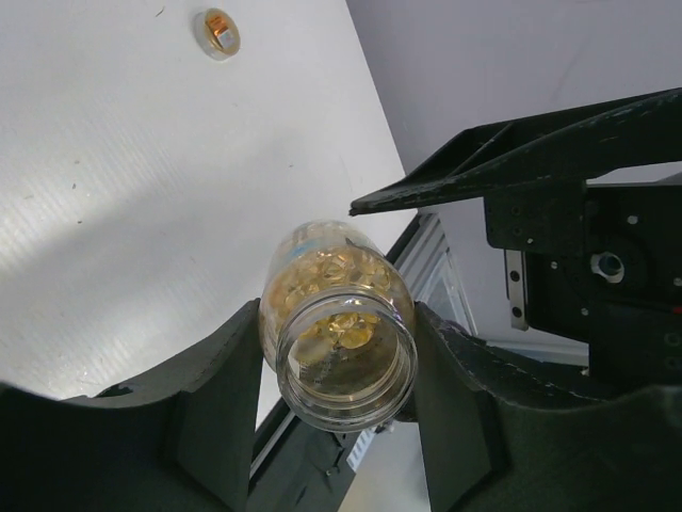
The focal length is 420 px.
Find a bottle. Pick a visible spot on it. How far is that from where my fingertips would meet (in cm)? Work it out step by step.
Where the fingertips would meet: at (338, 310), depth: about 14.9 cm
Bottle: at (337, 308), depth: about 10.9 cm
Ahead = object depth - fingertip depth = 10.9 - 14.9 = -4.0 cm
Right of the fingertips: about 0.0 cm
Down from the fingertips: about -0.5 cm
Total distance = sqrt(ahead^2 + right^2 + down^2) = sqrt((-4.0)^2 + 0.0^2 + (-0.5)^2) = 4.0 cm
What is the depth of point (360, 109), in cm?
54.4
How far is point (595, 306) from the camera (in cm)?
18.0
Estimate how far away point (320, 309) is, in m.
0.11
